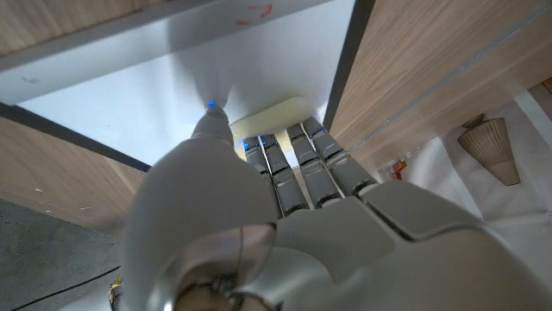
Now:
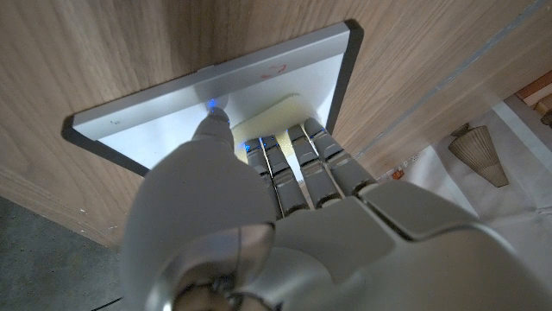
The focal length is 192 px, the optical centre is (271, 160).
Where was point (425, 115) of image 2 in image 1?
[440, 101]
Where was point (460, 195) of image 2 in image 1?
[464, 192]
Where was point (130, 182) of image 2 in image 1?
[90, 161]
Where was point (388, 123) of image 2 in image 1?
[397, 108]
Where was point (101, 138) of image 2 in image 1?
[23, 102]
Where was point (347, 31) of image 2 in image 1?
out of view
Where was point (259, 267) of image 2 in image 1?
on the gripper
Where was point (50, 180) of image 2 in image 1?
out of view
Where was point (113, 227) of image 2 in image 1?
[85, 208]
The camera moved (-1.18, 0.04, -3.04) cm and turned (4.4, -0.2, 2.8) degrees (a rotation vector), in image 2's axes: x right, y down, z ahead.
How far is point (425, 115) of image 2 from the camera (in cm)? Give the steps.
Match in image 1: (440, 101)
Lens distortion: small
With the camera's turn undone = (440, 101) rotated by (-4.4, 0.2, -2.8) degrees = (435, 109)
Disparity in x = 435 - 425 = 10 px
Pixels from centre = 435 - 271 = 164 px
Depth = (focal length · move right - pixels from centre · move ahead) / disparity = (192 · (-1.18) - 164 · (-3.04)) / 10 = (-226.56 - (-498.56)) / 10 = 272 / 10 = 27.2 cm
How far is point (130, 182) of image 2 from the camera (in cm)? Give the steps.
Match in image 1: (90, 161)
Lens distortion: small
With the camera's turn undone = (90, 161) rotated by (-4.4, 0.2, -2.8) degrees = (91, 185)
Disparity in x = 91 - 130 = -39 px
Pixels from centre = 91 - 271 = -180 px
Depth = (focal length · move right - pixels from centre · move ahead) / disparity = (192 · (-1.18) - (-180) · (-3.04)) / (-39) = (-226.56 - 547.2) / (-39) = -773.76 / (-39) = 19.8 cm
